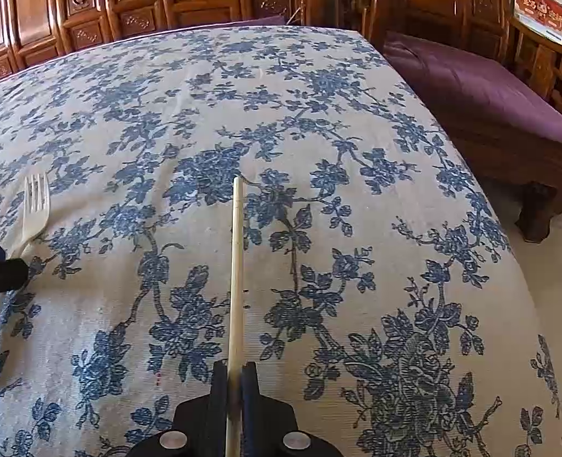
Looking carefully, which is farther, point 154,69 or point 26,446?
point 154,69

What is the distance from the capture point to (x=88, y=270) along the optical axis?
0.163m

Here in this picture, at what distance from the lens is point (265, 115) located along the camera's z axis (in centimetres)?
27.6

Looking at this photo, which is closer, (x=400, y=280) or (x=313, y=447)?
(x=313, y=447)

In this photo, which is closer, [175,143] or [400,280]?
[400,280]

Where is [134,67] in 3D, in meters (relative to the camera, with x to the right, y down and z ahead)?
(-0.187, -0.230, 0.398)

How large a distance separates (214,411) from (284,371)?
5.0 centimetres

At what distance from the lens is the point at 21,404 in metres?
0.107

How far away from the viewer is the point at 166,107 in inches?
11.59

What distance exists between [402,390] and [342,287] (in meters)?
0.056

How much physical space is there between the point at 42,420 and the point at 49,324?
0.168 ft

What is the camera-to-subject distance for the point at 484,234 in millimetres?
191

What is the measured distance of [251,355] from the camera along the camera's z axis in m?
0.133

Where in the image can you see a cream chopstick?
[236,272]

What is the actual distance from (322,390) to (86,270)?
0.136m

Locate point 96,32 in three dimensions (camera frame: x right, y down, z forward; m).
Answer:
(-0.660, -0.802, 1.014)

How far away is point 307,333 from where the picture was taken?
0.142m

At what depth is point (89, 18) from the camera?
0.975 m

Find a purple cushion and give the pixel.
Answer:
(478, 85)
